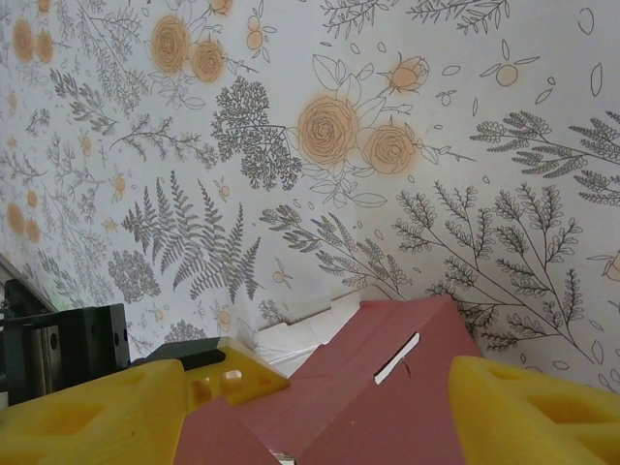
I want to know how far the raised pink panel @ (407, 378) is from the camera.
6.2 inches
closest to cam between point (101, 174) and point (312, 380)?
point (312, 380)
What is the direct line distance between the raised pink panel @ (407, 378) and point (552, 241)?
3.7 inches
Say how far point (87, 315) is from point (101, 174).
9.0 inches
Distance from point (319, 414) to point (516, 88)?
6.5 inches
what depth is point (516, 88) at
6.8 inches
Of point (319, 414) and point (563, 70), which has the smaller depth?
point (319, 414)
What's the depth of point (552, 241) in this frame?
7.0 inches
